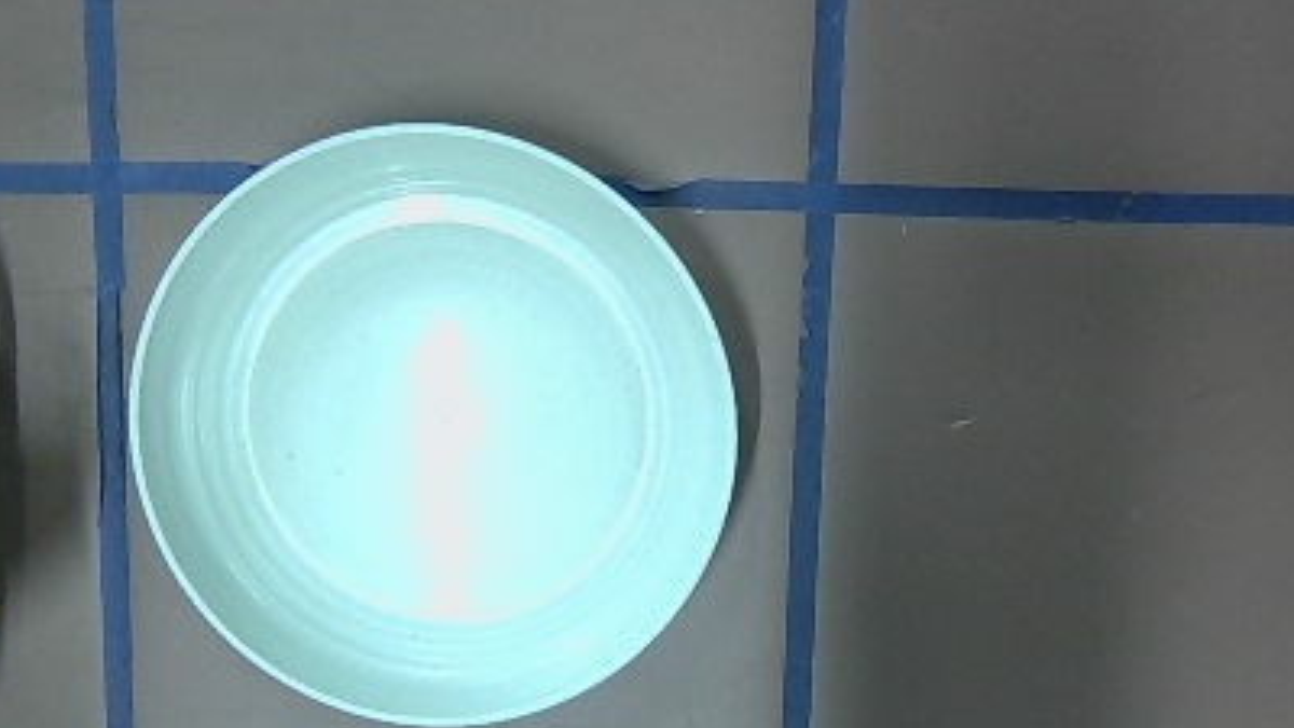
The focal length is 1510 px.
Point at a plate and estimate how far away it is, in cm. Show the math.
Pixel: (438, 399)
Opposite edges: (131, 423), (735, 423)
Size in pixels = 735 - 131 = 604 px
True size ≈ 19.8 cm
Distance from the camera = focal length × true size / size in pixels = 1510 × 19.8 / 604 = 49.5 cm
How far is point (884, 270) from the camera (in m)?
0.502
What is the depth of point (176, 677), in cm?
53.4
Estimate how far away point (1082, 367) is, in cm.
50.6
